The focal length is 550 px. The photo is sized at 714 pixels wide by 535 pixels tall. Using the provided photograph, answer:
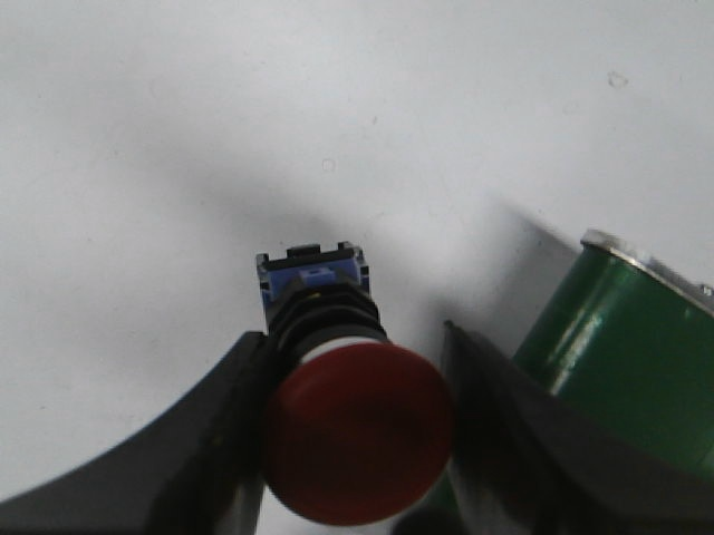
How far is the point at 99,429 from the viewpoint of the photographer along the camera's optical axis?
0.216m

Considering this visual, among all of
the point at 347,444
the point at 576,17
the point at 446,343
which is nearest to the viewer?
the point at 347,444

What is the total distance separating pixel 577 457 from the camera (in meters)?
0.071

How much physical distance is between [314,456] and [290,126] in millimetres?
141

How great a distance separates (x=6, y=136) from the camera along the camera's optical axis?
0.195 meters

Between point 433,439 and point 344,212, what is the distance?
5.06 inches

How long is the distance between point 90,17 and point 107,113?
0.033 metres

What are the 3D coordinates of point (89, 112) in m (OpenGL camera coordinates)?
(-0.096, 0.047, -0.198)

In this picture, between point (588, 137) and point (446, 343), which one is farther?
point (588, 137)

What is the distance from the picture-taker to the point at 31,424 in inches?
8.33

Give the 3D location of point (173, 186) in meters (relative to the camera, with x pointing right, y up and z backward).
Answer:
(-0.070, 0.021, -0.207)

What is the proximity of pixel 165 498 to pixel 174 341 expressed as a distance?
0.536 feet

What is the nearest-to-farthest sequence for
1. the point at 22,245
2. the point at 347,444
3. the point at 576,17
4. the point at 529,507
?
1. the point at 529,507
2. the point at 347,444
3. the point at 22,245
4. the point at 576,17

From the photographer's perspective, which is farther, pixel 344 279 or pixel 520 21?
pixel 520 21

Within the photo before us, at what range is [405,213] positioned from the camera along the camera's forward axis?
224mm

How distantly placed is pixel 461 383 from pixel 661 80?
18.9 cm

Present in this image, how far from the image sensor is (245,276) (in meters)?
0.217

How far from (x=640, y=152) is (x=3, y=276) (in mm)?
259

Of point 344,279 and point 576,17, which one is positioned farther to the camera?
point 576,17

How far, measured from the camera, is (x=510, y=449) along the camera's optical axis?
84 millimetres

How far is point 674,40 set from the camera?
23.2 centimetres

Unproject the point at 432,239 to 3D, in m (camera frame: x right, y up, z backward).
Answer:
(0.031, 0.002, -0.227)

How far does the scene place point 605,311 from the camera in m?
0.167
